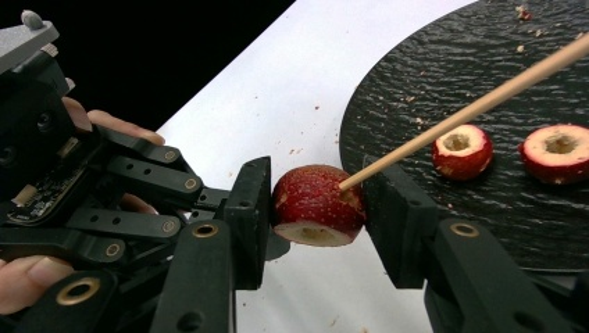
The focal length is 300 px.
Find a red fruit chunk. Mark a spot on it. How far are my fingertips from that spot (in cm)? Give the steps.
Where the fingertips would meet: at (317, 183), depth ≈ 11.2 cm
Red fruit chunk: at (320, 219), depth ≈ 9.5 cm
Forward = object depth - fingertip depth = 9.5 - 11.2 = -1.7 cm
Right of the fingertips ≈ -0.1 cm
Down from the fingertips ≈ 1.0 cm
Distance = √(forward² + right² + down²) = √((-1.7)² + (-0.1)² + 1.0²) = 2.0 cm
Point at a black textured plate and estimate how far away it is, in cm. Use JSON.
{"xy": [459, 57], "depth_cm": 22.2}
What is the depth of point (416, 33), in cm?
24.8
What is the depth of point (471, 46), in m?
0.220
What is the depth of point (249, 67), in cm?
44.6
